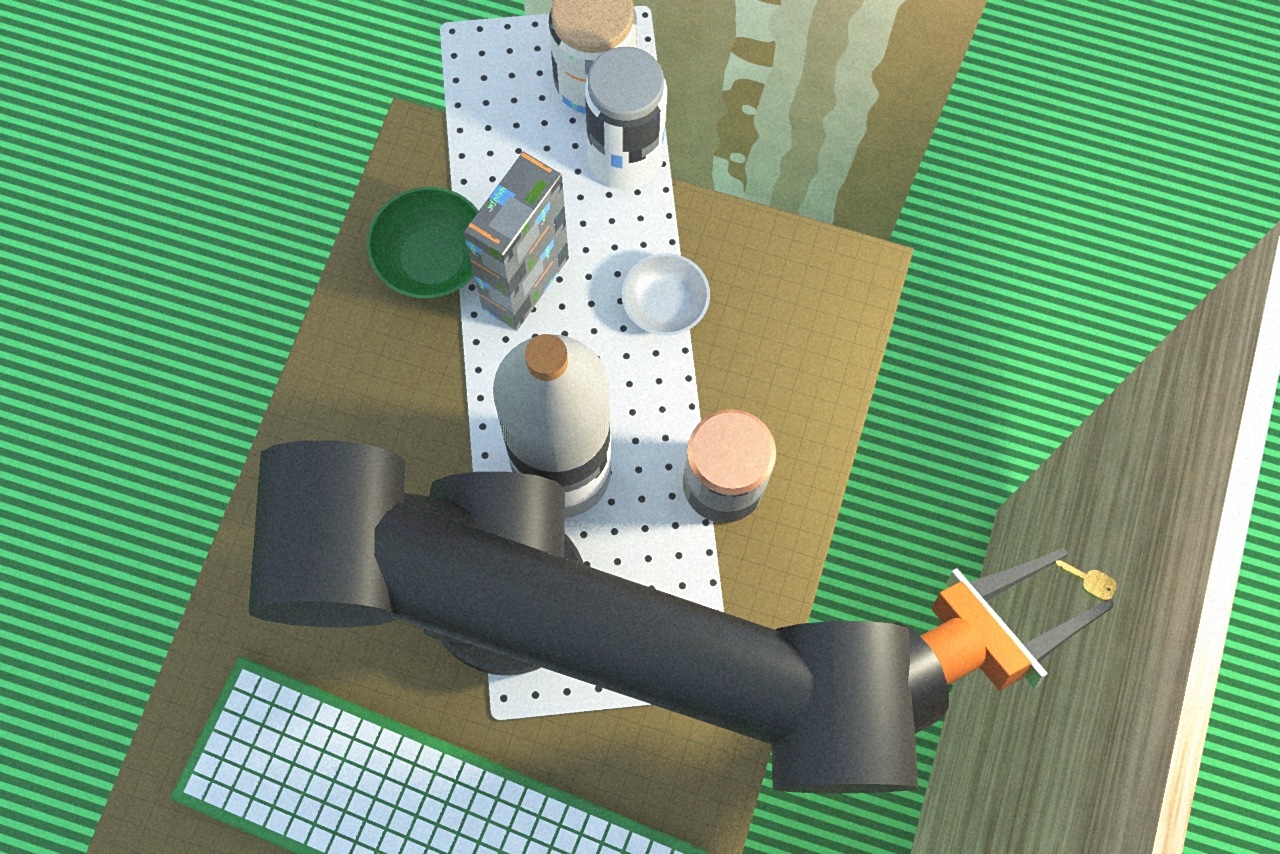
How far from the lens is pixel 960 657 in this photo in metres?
1.17

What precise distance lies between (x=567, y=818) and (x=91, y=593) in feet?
3.56

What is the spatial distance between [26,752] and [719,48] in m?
1.30

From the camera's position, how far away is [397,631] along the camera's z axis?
133.4cm

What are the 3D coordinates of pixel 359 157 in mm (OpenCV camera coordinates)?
(-423, -407, 2299)

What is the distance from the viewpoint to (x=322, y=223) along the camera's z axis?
89.22 inches

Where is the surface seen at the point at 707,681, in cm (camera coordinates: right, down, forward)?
(4.9, 18.4, 110.0)

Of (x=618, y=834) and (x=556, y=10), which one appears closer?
(x=618, y=834)

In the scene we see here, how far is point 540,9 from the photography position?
194.8 cm

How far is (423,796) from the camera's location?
1.28 metres

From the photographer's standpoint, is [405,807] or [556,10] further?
[556,10]

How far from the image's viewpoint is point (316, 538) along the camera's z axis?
1065mm

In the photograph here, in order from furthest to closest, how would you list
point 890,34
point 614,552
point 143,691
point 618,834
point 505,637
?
point 143,691, point 890,34, point 614,552, point 618,834, point 505,637

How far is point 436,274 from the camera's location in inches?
56.15

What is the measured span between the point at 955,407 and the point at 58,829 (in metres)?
1.35

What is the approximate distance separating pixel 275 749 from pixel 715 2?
1018mm

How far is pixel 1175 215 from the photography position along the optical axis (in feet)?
7.50
